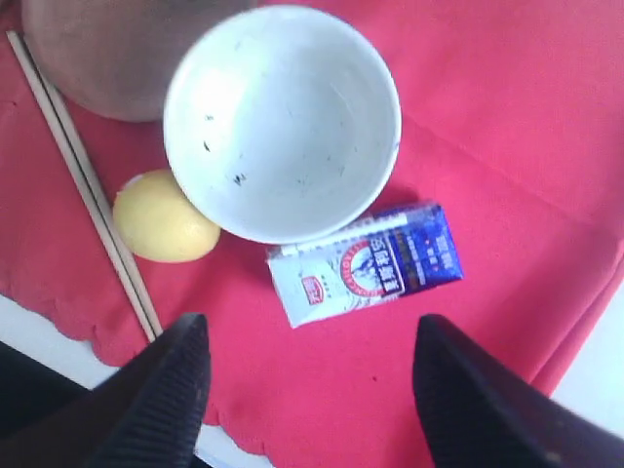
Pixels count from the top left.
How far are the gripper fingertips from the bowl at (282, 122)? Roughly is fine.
21 cm
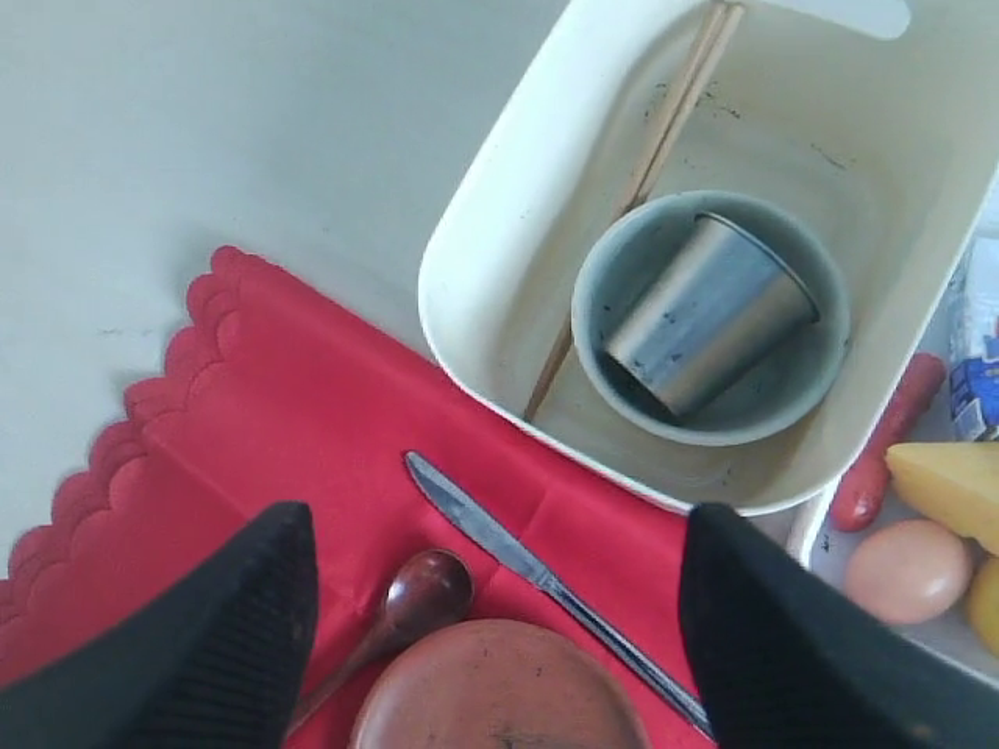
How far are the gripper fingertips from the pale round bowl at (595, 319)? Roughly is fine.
28 cm
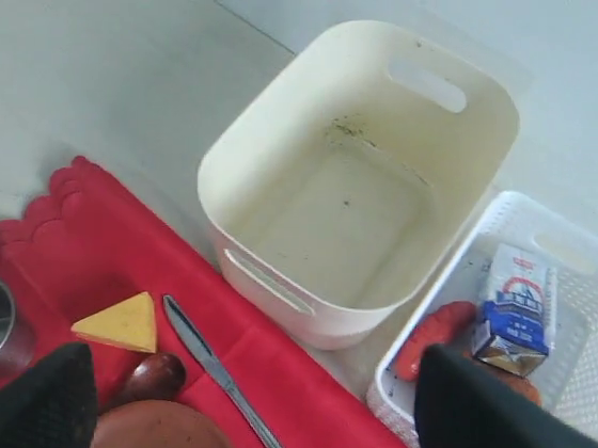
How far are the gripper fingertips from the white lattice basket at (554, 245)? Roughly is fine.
42 cm
